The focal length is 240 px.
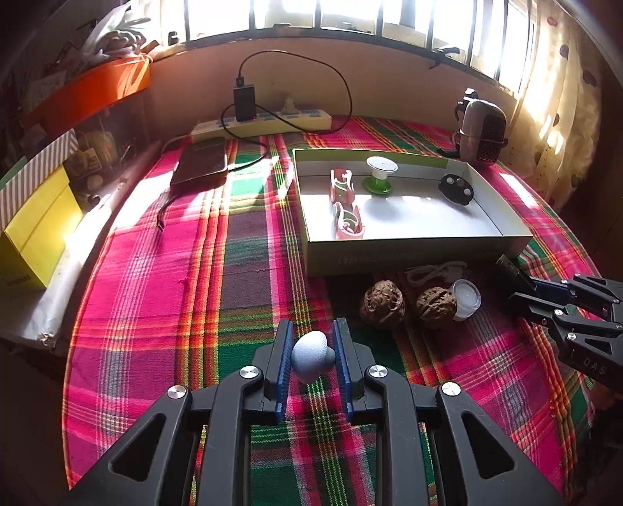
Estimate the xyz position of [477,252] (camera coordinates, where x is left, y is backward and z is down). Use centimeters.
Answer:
(-14.5, -17.4, -1.1)

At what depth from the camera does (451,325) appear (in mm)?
149

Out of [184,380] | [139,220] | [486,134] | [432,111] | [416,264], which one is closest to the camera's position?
[184,380]

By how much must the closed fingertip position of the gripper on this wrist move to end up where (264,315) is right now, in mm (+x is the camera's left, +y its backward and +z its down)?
(30, -23, -1)

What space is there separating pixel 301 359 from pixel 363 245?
85mm

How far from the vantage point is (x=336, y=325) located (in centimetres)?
11.1

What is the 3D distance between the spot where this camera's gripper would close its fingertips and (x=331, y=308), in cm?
3.2

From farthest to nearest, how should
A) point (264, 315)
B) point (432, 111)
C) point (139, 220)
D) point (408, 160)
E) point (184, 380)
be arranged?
point (432, 111) → point (408, 160) → point (139, 220) → point (264, 315) → point (184, 380)

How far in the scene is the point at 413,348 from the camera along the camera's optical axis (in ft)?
0.46

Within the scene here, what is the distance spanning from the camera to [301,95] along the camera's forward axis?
1.421 feet

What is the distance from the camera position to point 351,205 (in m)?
0.23

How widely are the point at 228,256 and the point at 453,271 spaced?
181 millimetres

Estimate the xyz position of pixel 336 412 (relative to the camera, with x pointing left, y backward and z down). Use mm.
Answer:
(-14, -115, 82)

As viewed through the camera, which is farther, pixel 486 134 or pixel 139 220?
pixel 486 134

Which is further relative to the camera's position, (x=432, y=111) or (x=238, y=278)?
(x=432, y=111)

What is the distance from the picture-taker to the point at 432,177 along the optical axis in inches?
10.85

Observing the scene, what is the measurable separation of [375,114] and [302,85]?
0.19 metres

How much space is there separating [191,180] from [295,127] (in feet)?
0.70

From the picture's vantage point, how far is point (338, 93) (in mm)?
438

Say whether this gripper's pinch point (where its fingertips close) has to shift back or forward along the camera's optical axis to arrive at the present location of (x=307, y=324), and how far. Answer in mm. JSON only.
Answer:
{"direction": "forward", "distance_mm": 20}

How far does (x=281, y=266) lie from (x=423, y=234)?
0.14 m

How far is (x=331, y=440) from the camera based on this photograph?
4.09 inches

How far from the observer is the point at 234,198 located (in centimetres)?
23.7

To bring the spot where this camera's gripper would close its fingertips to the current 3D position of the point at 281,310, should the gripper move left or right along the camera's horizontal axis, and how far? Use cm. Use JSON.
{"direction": "left", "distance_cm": 1.9}

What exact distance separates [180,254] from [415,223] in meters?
0.22

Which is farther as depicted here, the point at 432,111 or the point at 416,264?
the point at 432,111

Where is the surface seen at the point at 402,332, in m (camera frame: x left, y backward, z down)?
(-0.061, -0.147, 0.045)
